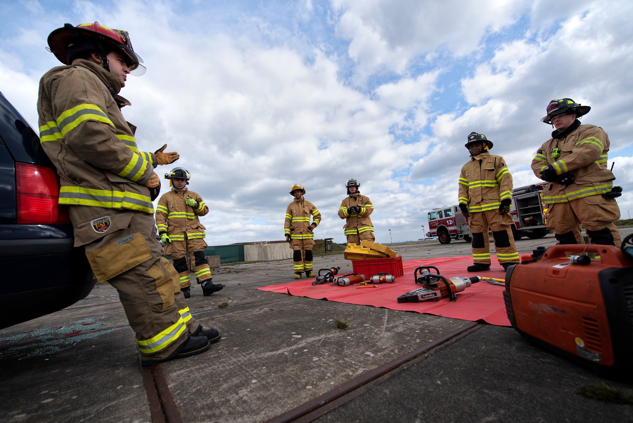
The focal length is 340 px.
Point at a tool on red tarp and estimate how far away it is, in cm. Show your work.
Location: (436, 286)
Edge pixels: (397, 298), (480, 279)
Apparent size = sqrt((480 - 397)**2 + (298 - 279)**2) = 85 px
Real size ~ 67.4 cm
Distance from the camera = focal length * real size / apparent size = 340 * 67.4 / 85 = 269.6 cm
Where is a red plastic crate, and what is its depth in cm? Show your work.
Location: (378, 266)
Edge pixels: (352, 267), (401, 266)
Apparent size = sqrt((401 - 352)**2 + (267 - 266)**2) = 49 px
Real size ~ 58.5 cm
Distance from the camera = focal length * real size / apparent size = 340 * 58.5 / 49 = 405.9 cm
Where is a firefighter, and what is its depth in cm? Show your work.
Location: (113, 187)
Edge pixels: (65, 24), (166, 359)
Apparent size = sqrt((166 - 65)**2 + (359 - 24)**2) = 350 px
Real size ~ 188.4 cm
Distance from the camera = focal length * real size / apparent size = 340 * 188.4 / 350 = 183.0 cm
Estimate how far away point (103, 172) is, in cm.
183.4
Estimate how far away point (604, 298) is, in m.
1.42
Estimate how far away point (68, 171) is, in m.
1.74
